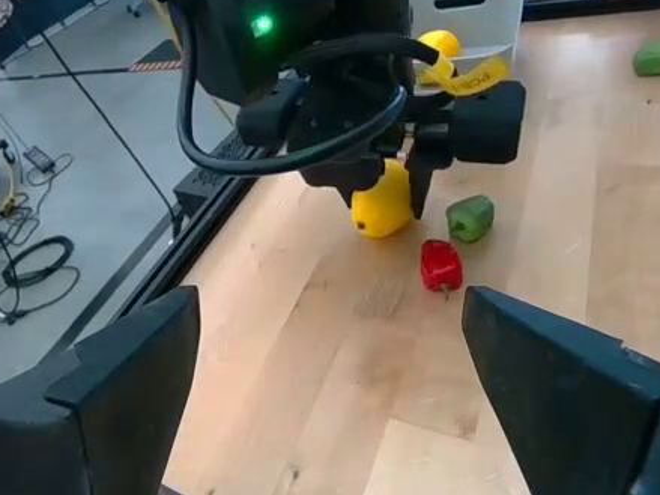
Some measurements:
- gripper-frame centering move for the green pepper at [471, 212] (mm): 119 right, 53 down
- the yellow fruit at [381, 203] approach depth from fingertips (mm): 255
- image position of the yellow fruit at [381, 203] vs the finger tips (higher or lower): higher
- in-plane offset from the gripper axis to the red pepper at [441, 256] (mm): 90 right, 74 down
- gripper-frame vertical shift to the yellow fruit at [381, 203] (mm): 50 down
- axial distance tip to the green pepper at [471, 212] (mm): 243
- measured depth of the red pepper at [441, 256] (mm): 333
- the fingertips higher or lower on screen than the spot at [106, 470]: higher
